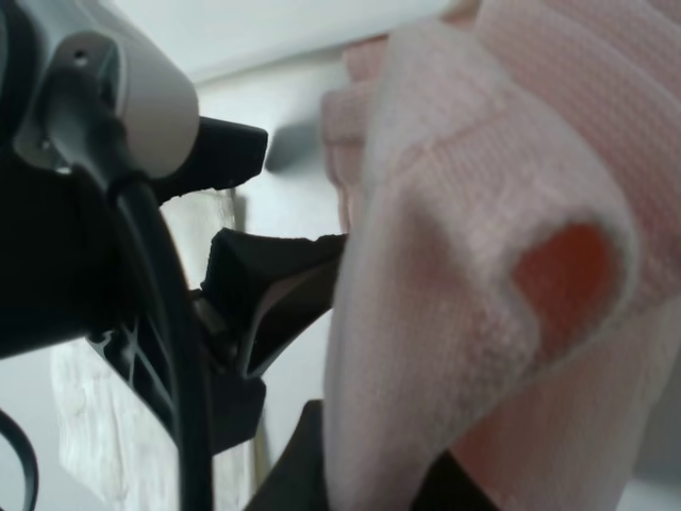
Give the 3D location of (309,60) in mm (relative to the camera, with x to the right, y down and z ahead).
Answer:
(-13, -78, 256)

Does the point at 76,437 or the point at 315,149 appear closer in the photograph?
the point at 315,149

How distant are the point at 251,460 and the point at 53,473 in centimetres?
33.0

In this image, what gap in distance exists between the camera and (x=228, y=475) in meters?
0.36

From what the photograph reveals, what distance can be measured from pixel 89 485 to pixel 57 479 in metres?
0.08

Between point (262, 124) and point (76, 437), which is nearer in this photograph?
point (262, 124)

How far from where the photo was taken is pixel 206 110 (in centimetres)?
31.3

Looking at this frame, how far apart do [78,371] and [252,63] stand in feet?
1.01

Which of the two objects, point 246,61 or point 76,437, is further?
point 76,437

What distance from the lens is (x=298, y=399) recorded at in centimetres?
30.2

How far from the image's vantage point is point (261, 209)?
0.30m

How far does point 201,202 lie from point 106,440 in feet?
0.78

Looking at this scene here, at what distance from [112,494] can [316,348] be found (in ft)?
0.97

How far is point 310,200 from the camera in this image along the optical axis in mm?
270

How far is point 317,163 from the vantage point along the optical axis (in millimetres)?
262

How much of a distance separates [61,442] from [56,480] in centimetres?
5.7

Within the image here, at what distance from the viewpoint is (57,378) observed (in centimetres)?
52.2

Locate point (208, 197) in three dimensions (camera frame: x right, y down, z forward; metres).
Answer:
(-0.067, -0.030, 0.324)

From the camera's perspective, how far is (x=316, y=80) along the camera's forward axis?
0.25 metres

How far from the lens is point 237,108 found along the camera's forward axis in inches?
11.66

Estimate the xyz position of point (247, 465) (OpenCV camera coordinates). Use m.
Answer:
(-0.051, 0.111, 0.347)
